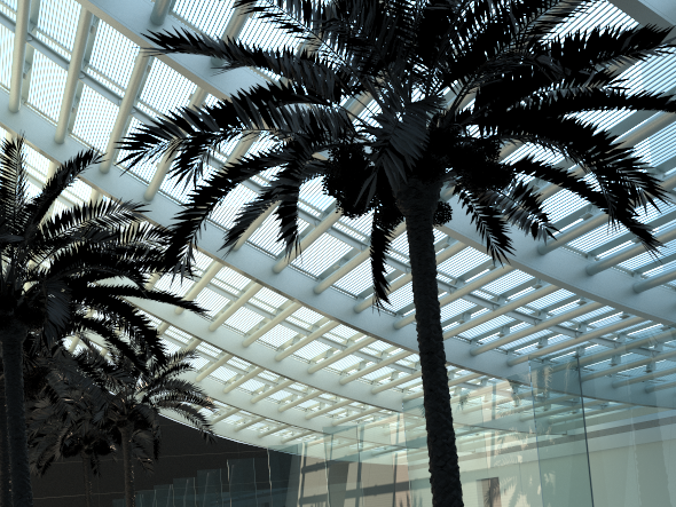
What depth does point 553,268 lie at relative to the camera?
16249 millimetres

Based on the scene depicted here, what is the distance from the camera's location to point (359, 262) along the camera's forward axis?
19026 mm

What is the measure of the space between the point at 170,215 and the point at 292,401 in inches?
481

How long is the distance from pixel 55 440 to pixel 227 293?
12437mm

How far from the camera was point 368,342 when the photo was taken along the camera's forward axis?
76.0 ft

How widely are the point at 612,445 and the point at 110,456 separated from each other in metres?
31.4

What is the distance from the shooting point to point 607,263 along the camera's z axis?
15910mm

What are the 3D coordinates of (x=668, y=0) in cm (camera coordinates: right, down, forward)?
(327, -247, 1023)

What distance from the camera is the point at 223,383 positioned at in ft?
107

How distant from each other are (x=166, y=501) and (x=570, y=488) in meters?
19.9

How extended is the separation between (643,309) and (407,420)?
23.2 feet

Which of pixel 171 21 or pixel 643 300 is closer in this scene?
pixel 171 21

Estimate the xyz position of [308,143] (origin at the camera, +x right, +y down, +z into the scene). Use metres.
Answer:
(-0.22, -0.85, 8.27)

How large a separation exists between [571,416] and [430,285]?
68.2 inches

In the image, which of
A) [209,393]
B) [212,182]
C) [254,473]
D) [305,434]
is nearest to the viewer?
[212,182]

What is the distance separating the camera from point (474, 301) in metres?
19.2

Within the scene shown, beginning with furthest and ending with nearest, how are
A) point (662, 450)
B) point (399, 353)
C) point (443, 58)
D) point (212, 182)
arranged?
point (399, 353)
point (212, 182)
point (443, 58)
point (662, 450)

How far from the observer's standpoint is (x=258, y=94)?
9859mm

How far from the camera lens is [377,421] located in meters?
13.2

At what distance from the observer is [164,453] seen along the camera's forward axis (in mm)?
37811

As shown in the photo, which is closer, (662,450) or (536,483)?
(662,450)

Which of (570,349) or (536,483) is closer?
(536,483)

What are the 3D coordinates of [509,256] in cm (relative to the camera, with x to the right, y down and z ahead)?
(273, 5, 1600)
